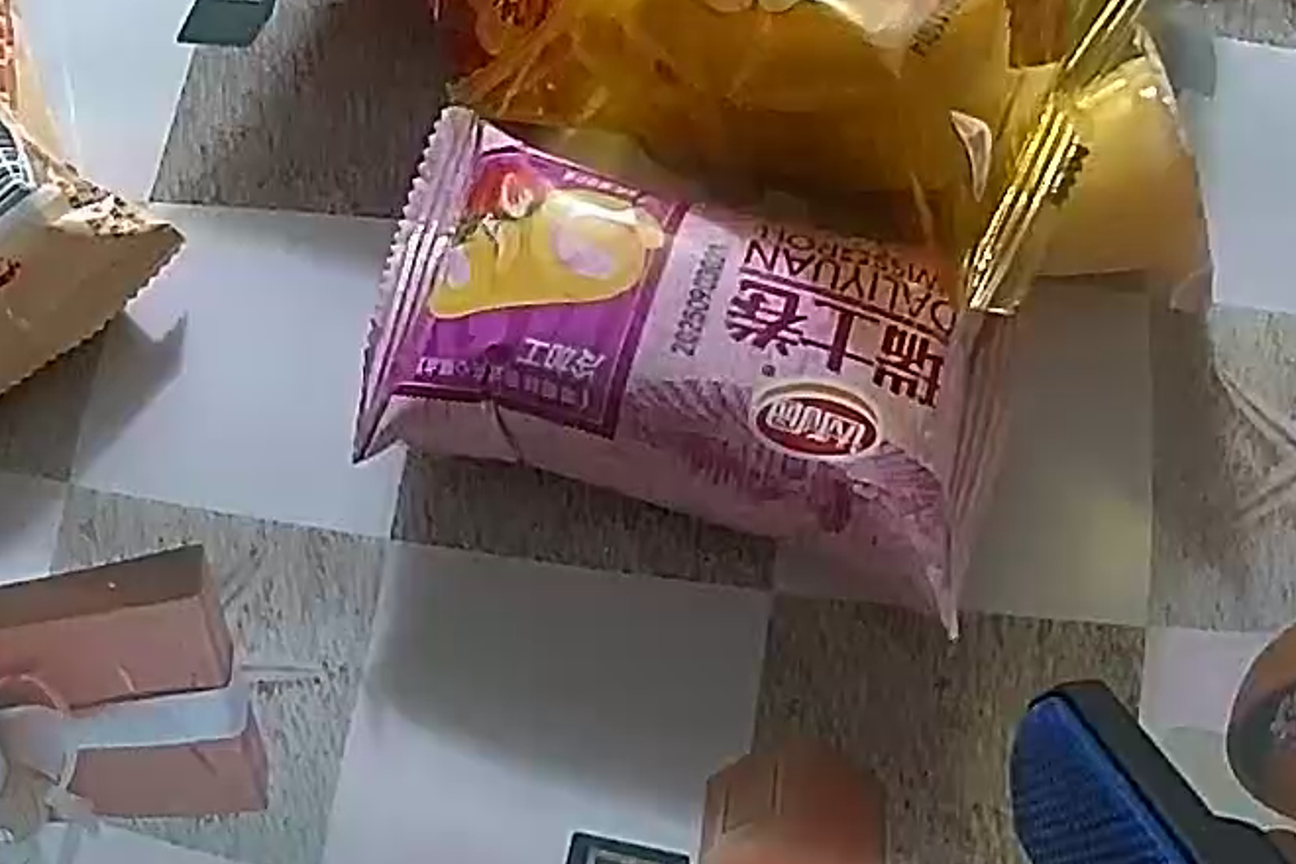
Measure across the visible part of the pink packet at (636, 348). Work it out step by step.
Real span ≈ 10.3 cm
Edges: (386, 275), (996, 454)
Span in pixels = √((996 − 386)² + (454 − 275)²) = 636 px
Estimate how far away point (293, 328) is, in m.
0.225
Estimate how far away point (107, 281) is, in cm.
21.8
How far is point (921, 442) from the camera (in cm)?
16.7
